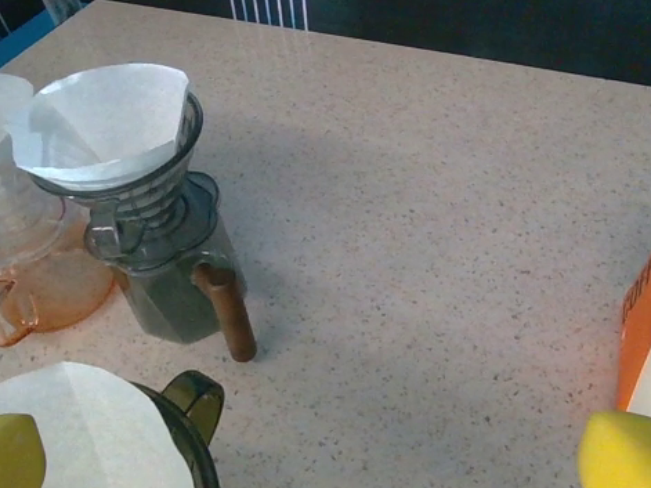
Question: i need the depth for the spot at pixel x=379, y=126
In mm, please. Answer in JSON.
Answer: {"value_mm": 564}

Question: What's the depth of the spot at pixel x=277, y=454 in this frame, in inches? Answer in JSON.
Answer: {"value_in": 14.0}

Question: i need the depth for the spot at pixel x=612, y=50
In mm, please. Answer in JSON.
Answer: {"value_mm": 562}

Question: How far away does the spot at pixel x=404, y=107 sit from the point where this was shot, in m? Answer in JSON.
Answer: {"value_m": 0.581}

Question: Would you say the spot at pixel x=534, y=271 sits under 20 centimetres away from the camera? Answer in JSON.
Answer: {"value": false}

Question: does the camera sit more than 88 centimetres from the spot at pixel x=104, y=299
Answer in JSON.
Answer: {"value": false}

